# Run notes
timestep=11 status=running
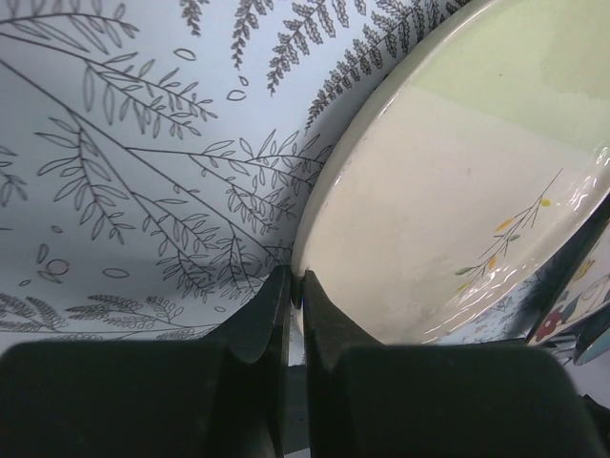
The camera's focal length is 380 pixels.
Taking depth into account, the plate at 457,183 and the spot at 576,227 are 14 centimetres apart.
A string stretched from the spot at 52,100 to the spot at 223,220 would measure 6 centimetres.
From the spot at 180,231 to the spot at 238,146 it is 3 centimetres.
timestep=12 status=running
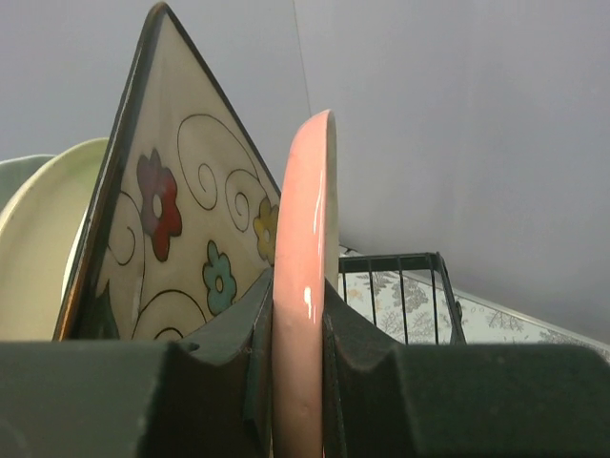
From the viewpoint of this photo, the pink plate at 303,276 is 11 centimetres away.
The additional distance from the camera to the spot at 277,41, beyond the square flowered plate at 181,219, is 35 centimetres.
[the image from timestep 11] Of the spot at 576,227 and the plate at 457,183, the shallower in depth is the plate at 457,183.
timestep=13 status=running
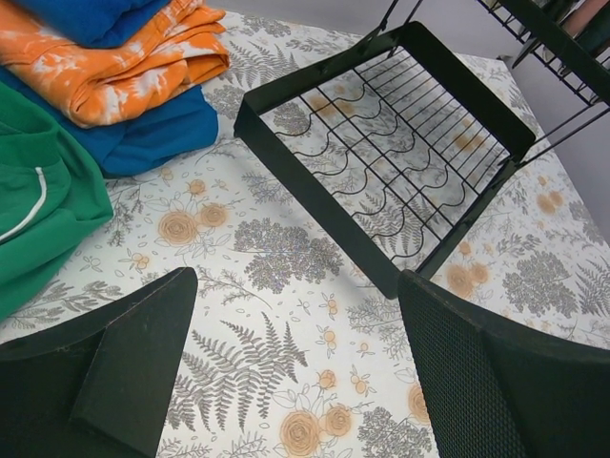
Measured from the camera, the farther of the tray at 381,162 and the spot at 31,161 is the tray at 381,162.
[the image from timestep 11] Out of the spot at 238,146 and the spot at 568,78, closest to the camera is the spot at 238,146.
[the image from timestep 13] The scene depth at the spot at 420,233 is 51 centimetres.
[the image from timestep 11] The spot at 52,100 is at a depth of 8 centimetres.
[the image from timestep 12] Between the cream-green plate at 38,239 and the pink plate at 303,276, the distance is 11 centimetres.
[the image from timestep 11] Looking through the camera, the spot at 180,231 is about 12 centimetres away.
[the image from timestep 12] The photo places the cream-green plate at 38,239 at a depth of 14 centimetres.
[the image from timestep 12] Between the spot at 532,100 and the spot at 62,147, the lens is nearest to the spot at 62,147.
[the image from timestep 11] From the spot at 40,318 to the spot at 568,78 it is 21 centimetres.
